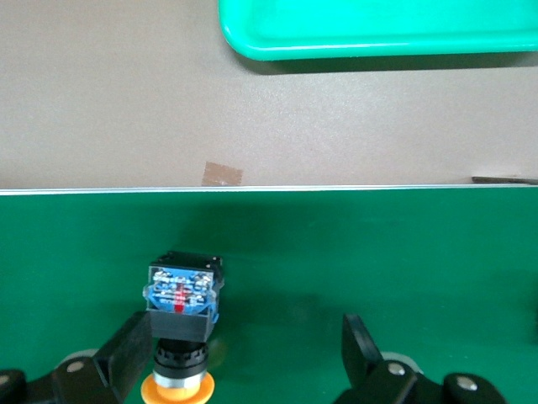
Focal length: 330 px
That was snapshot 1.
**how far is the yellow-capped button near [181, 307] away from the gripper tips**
Approximately 35 millimetres.

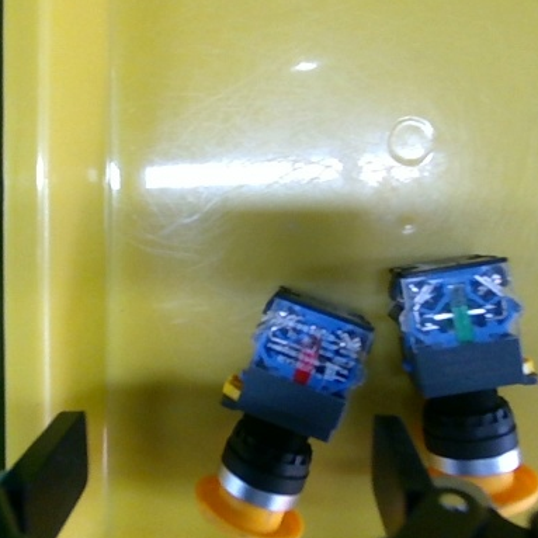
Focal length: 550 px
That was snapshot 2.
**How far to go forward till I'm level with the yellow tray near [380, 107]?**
Approximately 37 millimetres.

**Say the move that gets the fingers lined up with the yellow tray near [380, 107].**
Right 49 millimetres; up 101 millimetres.

